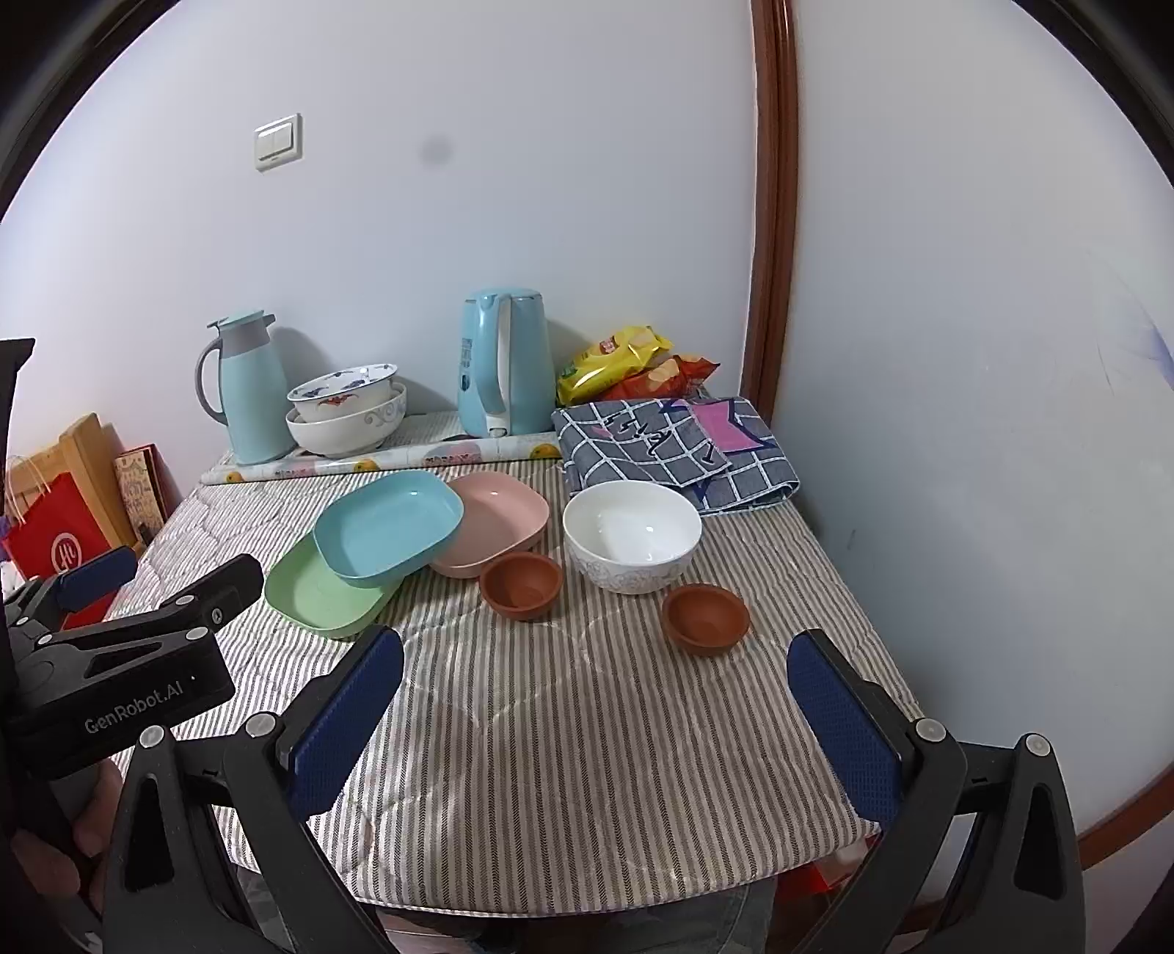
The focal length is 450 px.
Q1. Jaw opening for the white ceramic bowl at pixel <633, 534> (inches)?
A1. Somewhere near 4.6 inches.

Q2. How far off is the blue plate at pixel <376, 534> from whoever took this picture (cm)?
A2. Close to 40.8 centimeters.

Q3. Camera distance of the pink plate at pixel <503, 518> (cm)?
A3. The depth is 48.8 centimeters.

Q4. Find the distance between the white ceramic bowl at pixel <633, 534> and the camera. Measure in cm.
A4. About 43.4 centimeters.

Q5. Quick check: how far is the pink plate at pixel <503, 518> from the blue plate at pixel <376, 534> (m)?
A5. I'd say 0.141 meters.

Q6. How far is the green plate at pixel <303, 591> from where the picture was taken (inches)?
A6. 14.9 inches, roughly.

